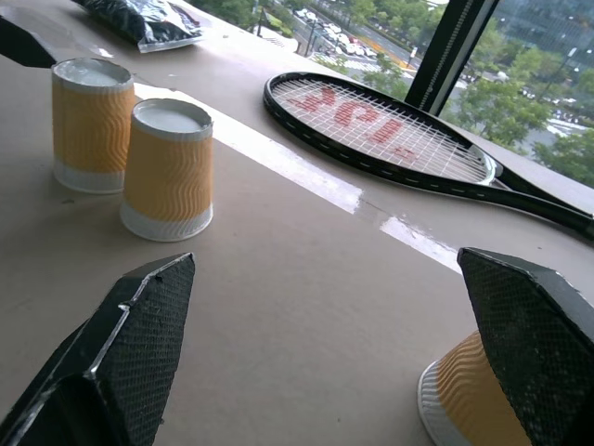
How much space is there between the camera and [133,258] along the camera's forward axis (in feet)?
0.791

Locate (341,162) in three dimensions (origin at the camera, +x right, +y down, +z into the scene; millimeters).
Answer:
(56, -69, 414)

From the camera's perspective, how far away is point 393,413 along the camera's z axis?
0.194 meters

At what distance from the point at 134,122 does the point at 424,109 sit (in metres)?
0.660

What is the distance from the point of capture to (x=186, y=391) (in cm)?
18.3

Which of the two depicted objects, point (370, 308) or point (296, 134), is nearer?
point (370, 308)

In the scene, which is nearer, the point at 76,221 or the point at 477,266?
the point at 477,266

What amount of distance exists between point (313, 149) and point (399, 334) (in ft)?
0.814

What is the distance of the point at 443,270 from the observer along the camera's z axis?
0.299 m

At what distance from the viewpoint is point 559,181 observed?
53.6cm

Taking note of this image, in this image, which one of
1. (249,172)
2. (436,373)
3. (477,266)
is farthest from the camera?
(249,172)

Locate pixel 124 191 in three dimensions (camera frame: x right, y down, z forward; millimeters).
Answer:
(-115, -22, 253)

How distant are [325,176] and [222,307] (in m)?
0.200

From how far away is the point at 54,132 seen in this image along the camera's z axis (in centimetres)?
26.4

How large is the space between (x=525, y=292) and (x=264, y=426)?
14.8cm

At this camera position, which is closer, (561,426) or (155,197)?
(561,426)

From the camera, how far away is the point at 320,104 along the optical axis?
508 mm

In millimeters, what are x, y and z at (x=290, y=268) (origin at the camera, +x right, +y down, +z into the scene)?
(-1, 33, 266)

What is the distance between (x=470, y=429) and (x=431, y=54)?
0.720m

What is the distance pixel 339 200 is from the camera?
349 millimetres

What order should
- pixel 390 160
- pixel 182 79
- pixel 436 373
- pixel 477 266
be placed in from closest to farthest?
pixel 477 266 < pixel 436 373 < pixel 390 160 < pixel 182 79

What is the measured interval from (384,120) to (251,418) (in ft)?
1.422

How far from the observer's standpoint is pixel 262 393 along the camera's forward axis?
19.1 cm
